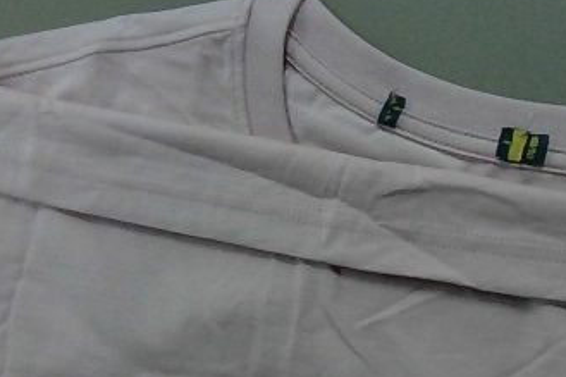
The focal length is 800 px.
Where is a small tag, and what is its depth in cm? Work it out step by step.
Location: (520, 147)
Opposite edges: (499, 142), (545, 152)
Size in the image = sqrt((545 - 499)^2 + (152 - 142)^2) = 47 px
Physical size: about 1.6 cm
Depth = focal length * physical size / size in the image = 800 * 1.6 / 47 = 27.2 cm
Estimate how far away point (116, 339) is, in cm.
30.4
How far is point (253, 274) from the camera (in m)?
0.296
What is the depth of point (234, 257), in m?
0.299
